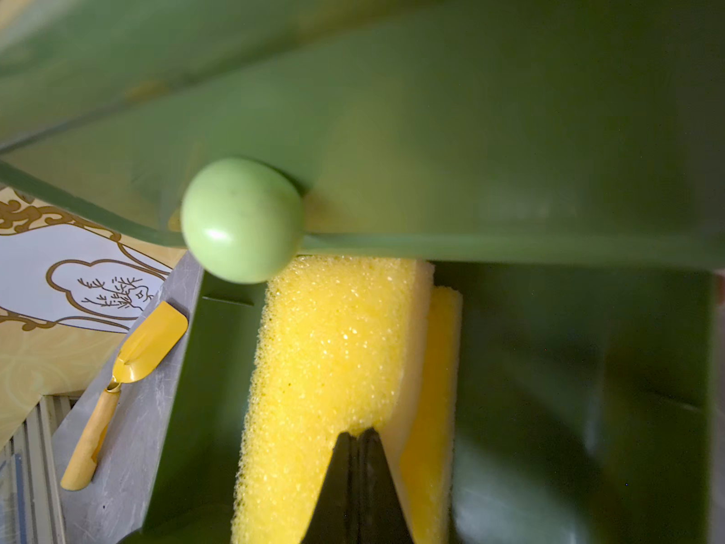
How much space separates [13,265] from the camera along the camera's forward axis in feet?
1.09

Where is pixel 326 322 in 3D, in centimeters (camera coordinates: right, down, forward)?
(-1.3, 1.7, 11.2)

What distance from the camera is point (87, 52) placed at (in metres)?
0.04

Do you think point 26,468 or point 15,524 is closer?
point 15,524

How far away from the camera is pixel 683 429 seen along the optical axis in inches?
3.20

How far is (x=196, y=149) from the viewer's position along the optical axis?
0.06 meters

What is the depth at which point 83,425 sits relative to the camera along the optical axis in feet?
1.19

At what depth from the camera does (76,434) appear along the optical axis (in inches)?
14.39

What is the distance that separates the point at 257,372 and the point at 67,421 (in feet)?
1.47

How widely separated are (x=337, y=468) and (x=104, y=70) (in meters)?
0.09

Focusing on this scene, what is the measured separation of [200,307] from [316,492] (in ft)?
0.36

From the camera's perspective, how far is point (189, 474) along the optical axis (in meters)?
0.16

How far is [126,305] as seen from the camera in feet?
1.44

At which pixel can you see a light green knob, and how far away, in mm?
(241, 219), 53 mm

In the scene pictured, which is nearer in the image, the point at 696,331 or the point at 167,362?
the point at 696,331

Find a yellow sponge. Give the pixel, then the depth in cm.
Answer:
[332, 367], 10.7 cm

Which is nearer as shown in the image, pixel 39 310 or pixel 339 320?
pixel 339 320

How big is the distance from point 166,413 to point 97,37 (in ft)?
1.19

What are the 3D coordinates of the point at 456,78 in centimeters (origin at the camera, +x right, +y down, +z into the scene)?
(1.2, -2.3, 4.0)
